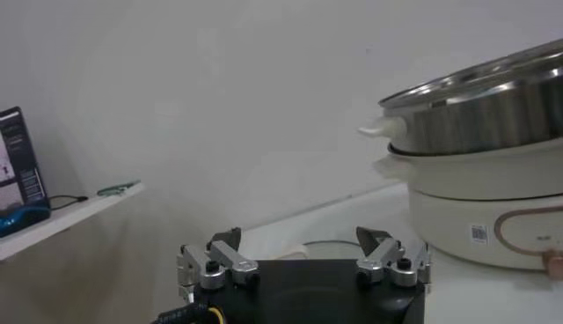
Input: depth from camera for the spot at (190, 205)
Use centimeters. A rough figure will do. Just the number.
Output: 77
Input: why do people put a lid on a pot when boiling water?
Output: A lid traps heat and steam, so the water boils faster and uses less energy.
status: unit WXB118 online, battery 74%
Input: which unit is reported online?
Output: The unit online is WXB118.
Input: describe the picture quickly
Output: A two-jawed black and silver gripper is in front of a white surface, with a metal-topped cooking appliance on the right, a shelf with a screen on the left and a plain pale wall behind.
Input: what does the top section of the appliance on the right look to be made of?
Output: Shiny metal, probably stainless steel
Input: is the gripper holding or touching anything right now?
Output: No, the jaws are open and don't appear to be holding anything.
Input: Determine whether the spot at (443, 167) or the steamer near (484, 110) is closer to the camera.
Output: steamer near (484, 110)
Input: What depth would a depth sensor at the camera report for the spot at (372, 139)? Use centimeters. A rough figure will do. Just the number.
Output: 70
